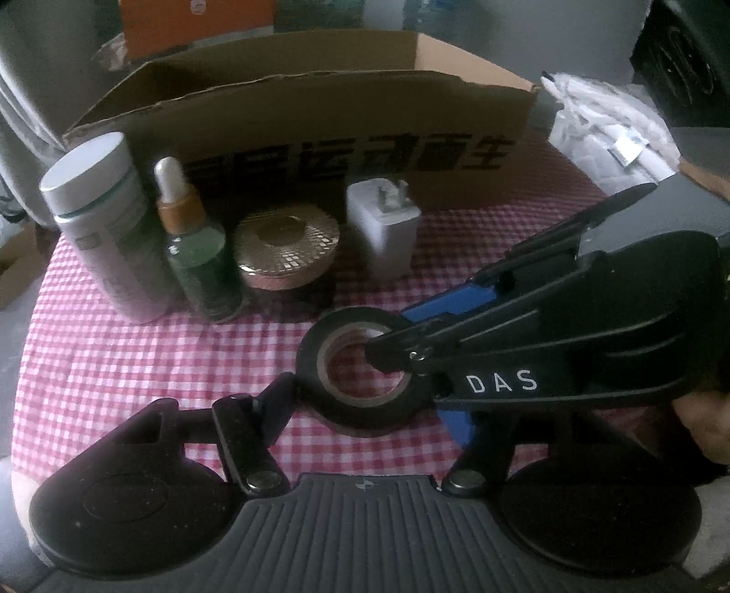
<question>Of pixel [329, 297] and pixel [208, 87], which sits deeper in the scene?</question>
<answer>Pixel [208, 87].</answer>
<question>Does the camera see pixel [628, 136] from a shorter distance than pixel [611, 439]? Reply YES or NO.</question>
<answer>NO.</answer>
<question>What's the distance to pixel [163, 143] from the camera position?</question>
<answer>5.6 in.</answer>
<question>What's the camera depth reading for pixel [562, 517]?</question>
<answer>1.6 in.</answer>
